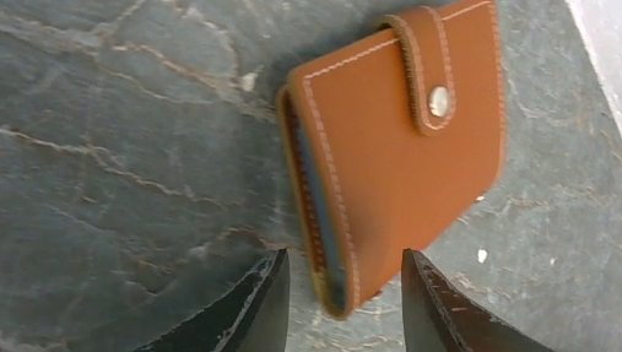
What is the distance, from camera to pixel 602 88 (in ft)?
1.15

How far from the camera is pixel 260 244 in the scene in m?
0.15

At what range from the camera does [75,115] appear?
0.11 m

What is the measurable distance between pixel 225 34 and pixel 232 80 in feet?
0.04

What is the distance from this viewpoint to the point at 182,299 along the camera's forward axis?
5.26 inches

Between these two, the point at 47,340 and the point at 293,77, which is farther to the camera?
the point at 293,77

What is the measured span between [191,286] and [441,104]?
0.09m

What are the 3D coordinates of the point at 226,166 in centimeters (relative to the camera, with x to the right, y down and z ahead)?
(-2.1, -0.2, 13.8)

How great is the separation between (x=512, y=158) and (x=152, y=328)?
19.3 cm

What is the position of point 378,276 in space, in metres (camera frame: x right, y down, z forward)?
(0.021, 0.031, 0.164)

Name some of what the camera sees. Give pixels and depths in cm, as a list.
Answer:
- card holder (400, 135): 16.4 cm

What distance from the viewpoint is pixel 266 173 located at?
0.15 m

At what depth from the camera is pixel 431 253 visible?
0.21 m

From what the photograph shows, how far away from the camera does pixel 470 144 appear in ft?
0.64

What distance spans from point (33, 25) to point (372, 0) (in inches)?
3.97

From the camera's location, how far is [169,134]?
12.6cm

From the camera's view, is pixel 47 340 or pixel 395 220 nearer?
pixel 47 340

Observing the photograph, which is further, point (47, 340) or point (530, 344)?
point (47, 340)
